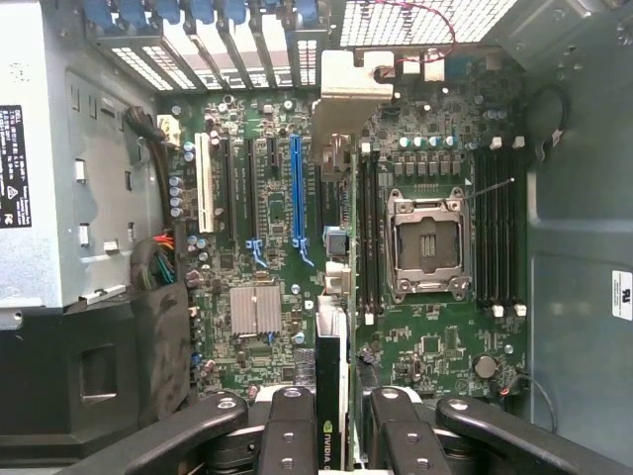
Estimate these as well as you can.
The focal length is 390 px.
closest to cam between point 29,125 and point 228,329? point 29,125
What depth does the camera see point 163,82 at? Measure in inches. around 12.4 inches
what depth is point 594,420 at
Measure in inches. around 10.7 inches
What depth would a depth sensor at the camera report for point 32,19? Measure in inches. around 7.9 inches
